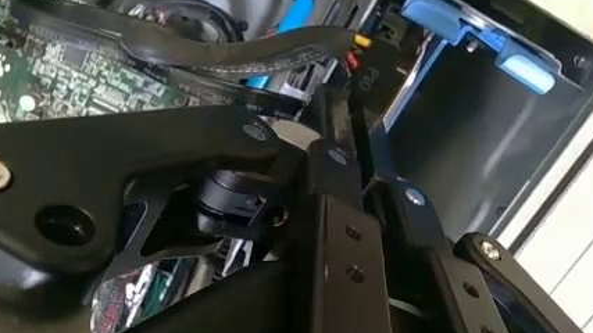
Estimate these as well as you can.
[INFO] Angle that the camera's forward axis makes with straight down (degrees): 24
